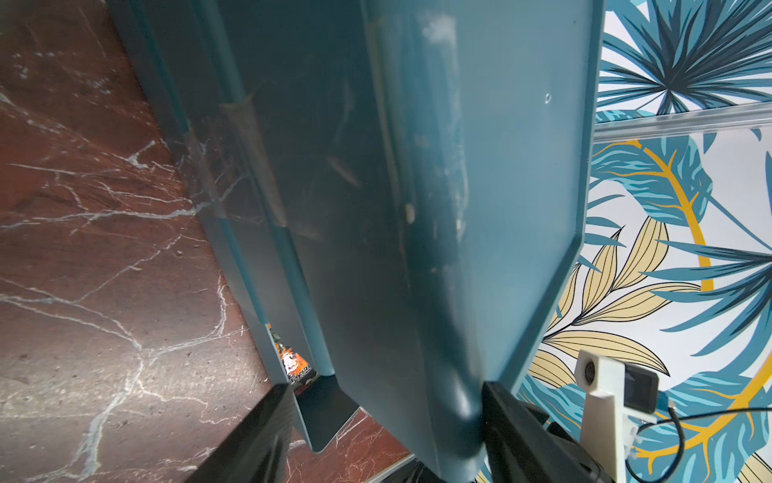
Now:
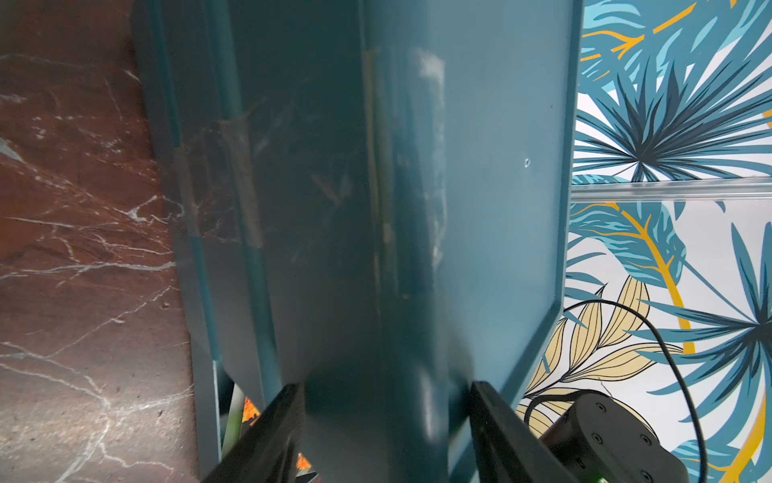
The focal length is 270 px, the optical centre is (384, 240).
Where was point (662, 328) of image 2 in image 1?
[680, 267]
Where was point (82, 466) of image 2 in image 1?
[124, 399]
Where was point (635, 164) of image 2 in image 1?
[662, 94]
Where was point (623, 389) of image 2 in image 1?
[635, 328]
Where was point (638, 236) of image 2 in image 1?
[661, 174]
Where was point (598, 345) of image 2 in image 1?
[612, 288]
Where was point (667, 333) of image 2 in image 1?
[685, 272]
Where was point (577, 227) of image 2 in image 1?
[595, 169]
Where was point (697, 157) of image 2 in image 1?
[735, 79]
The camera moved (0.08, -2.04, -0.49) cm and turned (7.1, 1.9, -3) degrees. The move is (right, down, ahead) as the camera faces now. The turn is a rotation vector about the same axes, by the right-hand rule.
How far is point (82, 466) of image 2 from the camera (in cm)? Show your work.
In image 1: (124, 399)
Lens distortion: small, but non-square pixels can throw off triangulation
Depth: about 18.1 cm
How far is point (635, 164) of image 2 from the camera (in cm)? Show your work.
In image 1: (662, 94)
Lens distortion: small, but non-square pixels can throw off triangulation
Depth: about 60.3 cm
